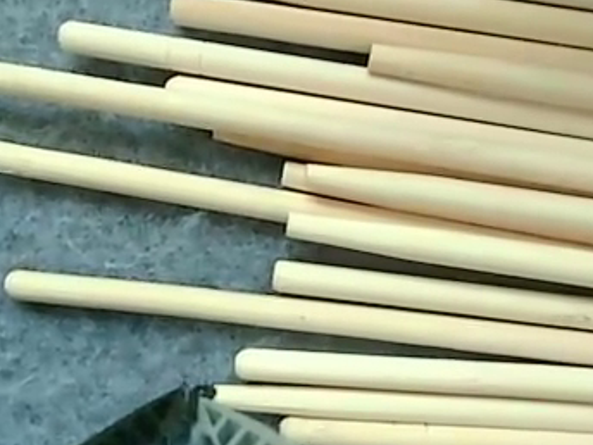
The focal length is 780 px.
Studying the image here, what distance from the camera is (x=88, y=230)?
14.0cm

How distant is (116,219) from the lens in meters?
0.140

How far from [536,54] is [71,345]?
95mm

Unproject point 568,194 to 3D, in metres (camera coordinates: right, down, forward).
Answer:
(0.045, -0.004, 0.135)

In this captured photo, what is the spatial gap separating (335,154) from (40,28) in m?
0.058

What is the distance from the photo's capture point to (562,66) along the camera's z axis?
134mm

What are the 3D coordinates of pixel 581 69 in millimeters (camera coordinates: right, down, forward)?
(46, -24, 134)

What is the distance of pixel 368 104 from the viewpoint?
0.135 metres

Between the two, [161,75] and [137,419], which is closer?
[137,419]

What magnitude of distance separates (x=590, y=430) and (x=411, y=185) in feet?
0.168

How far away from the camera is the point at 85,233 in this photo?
14.0cm

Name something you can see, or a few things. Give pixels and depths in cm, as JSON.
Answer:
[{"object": "chopsticks", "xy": [459, 218], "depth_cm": 13.5}]

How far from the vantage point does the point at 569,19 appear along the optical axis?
0.134 metres

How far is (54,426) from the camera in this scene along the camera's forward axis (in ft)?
0.461

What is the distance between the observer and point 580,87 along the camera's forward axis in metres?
0.133

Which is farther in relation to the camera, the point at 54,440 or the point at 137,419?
the point at 54,440
